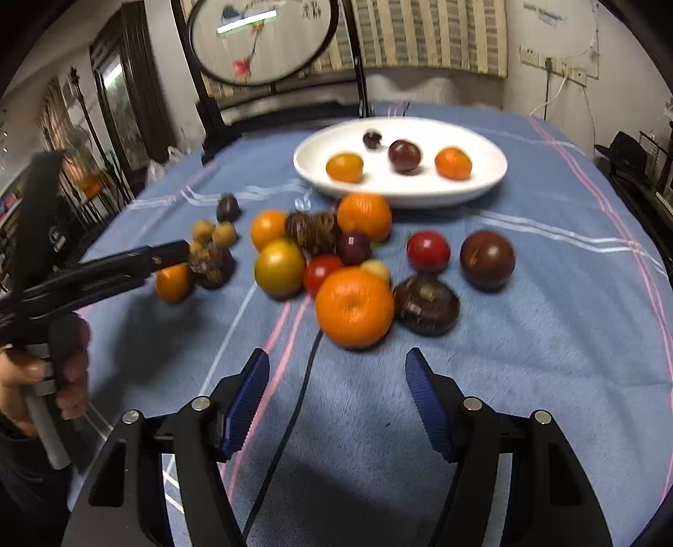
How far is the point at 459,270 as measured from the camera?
178mm

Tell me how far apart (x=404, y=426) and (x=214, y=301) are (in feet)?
0.560

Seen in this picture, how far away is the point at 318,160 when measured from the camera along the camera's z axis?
0.308 metres

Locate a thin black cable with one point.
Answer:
(295, 412)

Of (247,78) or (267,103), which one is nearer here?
(247,78)

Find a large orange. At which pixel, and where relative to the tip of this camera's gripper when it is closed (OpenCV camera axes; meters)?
(354, 307), offset (0.008, -0.025, 0.005)

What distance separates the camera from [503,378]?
0.399ft

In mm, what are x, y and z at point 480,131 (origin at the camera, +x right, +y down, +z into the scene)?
(263, -286, 364)

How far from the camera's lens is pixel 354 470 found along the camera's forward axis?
106 millimetres

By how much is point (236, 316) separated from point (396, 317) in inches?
4.61

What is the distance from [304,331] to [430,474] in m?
0.116

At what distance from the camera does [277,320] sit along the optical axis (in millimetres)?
176

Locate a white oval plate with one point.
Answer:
[492,177]

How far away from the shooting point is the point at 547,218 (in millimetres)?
199

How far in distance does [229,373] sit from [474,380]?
0.152m

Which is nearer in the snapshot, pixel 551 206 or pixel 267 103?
pixel 551 206

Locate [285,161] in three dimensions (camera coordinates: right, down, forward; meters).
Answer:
(-0.079, -0.189, 0.356)

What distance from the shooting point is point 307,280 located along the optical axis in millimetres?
171

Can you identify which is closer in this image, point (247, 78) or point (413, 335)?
point (413, 335)

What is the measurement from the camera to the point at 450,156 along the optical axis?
0.232 m
